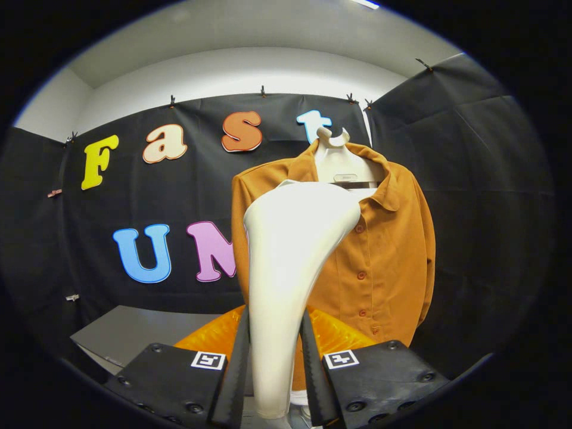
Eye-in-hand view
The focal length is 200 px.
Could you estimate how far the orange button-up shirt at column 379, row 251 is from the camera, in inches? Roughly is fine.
14 inches.
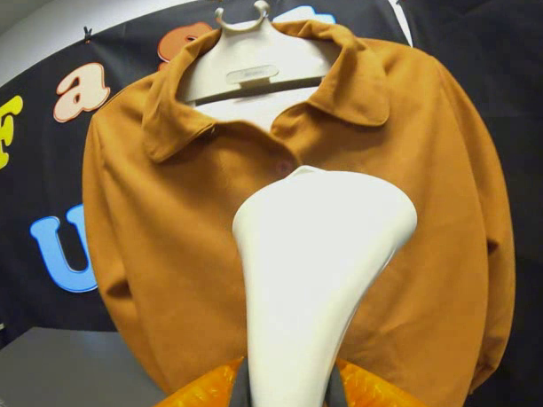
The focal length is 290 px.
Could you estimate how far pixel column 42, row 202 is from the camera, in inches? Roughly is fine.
31 inches.
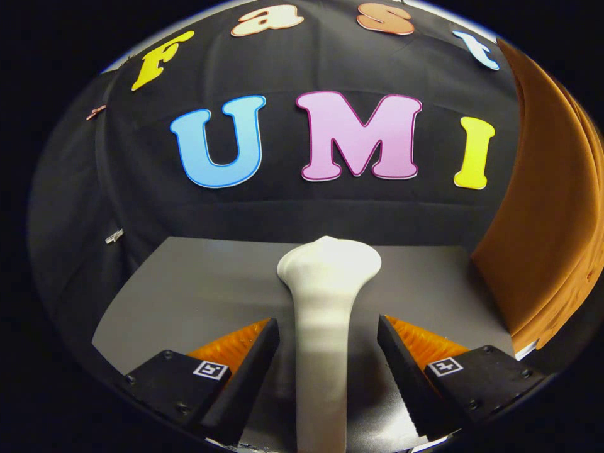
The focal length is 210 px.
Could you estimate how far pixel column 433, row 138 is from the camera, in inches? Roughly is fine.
19 inches.
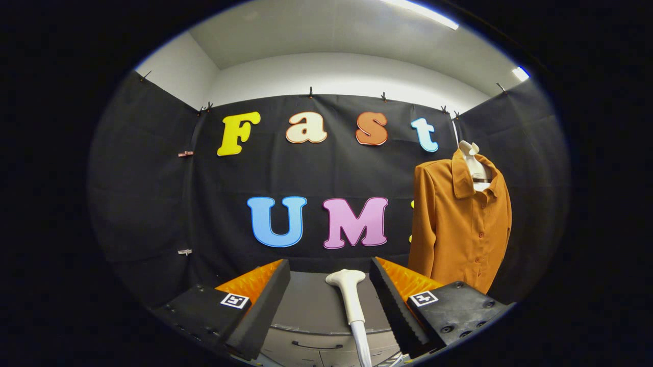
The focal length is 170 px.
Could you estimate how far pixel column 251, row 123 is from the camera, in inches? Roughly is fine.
35 inches.
